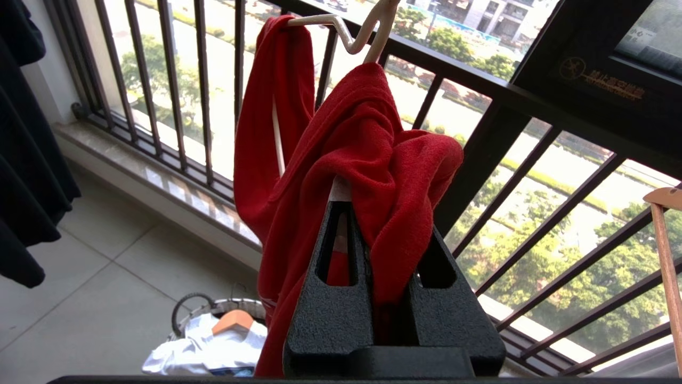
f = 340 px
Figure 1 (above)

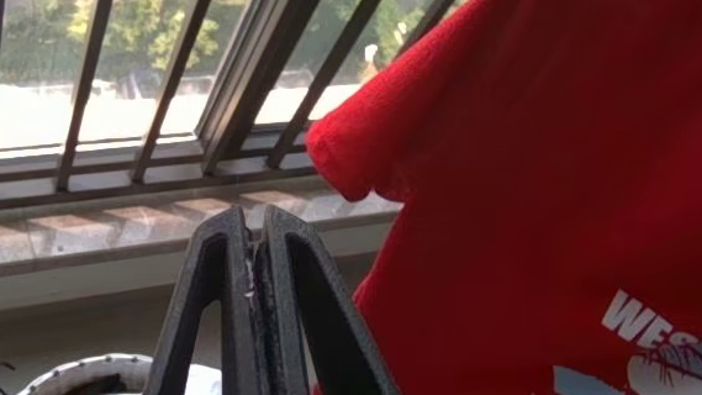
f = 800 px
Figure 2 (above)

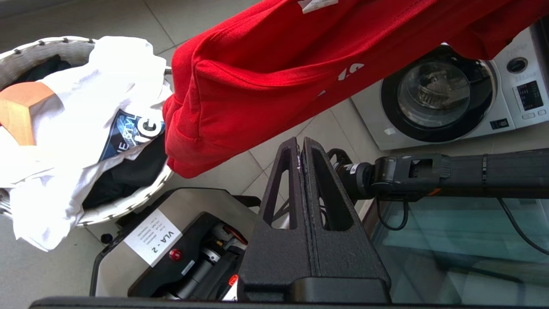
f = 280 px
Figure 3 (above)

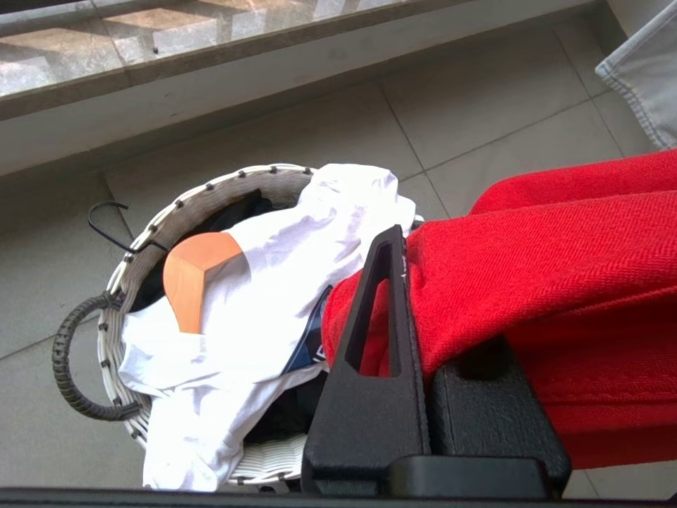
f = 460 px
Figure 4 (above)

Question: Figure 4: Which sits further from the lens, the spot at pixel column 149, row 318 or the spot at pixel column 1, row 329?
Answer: the spot at pixel column 1, row 329

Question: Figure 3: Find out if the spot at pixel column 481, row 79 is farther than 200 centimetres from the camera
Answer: no

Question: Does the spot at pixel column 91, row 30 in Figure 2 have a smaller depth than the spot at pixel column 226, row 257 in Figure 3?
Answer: no

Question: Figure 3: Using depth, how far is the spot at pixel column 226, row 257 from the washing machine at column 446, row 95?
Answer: 134.0 centimetres

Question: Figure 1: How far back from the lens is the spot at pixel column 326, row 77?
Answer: 81.5 centimetres

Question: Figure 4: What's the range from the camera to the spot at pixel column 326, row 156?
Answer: 93.8 centimetres

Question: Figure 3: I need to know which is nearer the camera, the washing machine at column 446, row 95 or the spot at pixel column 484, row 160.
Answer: the spot at pixel column 484, row 160

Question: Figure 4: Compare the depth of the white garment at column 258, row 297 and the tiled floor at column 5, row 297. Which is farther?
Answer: the tiled floor

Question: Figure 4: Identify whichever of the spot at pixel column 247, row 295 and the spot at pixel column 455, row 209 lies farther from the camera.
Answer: the spot at pixel column 455, row 209

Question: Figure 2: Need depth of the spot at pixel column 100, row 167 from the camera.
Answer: 120.9 centimetres

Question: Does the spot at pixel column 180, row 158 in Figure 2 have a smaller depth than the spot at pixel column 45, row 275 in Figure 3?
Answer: no

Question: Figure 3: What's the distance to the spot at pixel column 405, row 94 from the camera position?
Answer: 151.1 centimetres

